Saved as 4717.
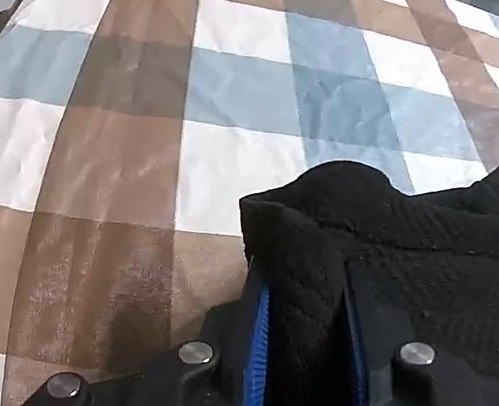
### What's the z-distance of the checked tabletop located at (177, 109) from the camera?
Roughly 263 millimetres.

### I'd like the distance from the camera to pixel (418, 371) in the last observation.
Roughly 71 millimetres.

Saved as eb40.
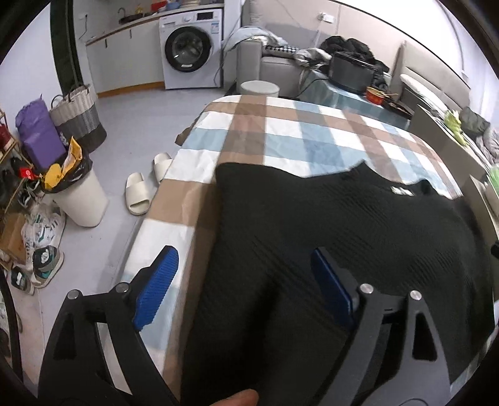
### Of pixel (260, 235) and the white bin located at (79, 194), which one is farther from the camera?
The white bin located at (79, 194).

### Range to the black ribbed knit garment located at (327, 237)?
Roughly 193 millimetres.

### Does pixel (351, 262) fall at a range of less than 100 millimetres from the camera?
No.

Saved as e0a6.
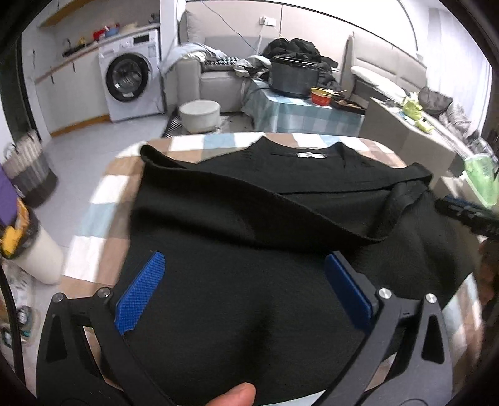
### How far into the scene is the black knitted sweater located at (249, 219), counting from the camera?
Roughly 229 millimetres.

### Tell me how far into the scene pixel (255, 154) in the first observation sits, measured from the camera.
Roughly 256 millimetres.

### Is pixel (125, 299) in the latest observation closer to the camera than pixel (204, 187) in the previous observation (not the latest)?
Yes.

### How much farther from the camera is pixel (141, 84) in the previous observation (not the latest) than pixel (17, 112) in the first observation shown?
1807 millimetres.

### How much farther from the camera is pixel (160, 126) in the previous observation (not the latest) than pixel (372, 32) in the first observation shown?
1066 millimetres.

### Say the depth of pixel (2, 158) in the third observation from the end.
Roughly 214 millimetres.

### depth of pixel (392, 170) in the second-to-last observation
Roughly 324 millimetres.

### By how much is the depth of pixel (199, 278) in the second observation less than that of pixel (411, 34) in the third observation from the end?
204 millimetres.

